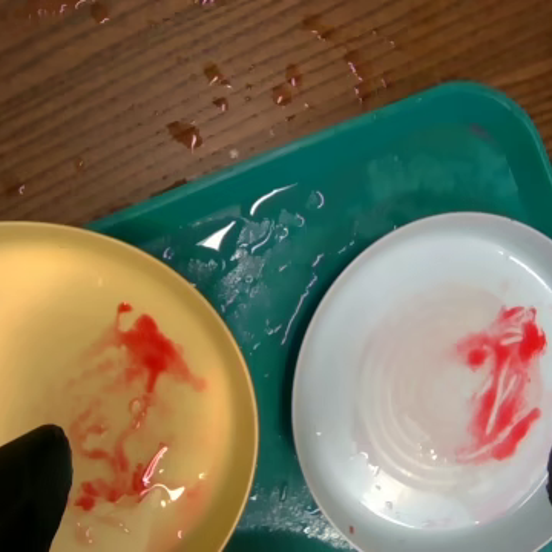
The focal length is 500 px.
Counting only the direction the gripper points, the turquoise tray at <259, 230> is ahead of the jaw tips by 0.162 m.
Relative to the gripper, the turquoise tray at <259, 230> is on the left.
